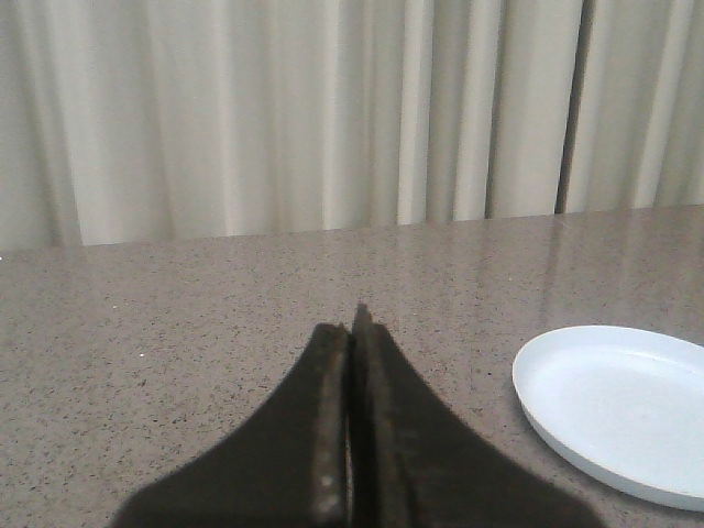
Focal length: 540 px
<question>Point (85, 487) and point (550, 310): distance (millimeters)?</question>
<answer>415</answer>
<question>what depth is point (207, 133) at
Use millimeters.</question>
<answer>686</answer>
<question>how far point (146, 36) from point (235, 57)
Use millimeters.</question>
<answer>107</answer>
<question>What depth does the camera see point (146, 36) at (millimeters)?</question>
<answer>648</answer>
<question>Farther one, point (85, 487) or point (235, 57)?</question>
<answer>point (235, 57)</answer>
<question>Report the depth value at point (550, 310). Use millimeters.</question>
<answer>529</answer>
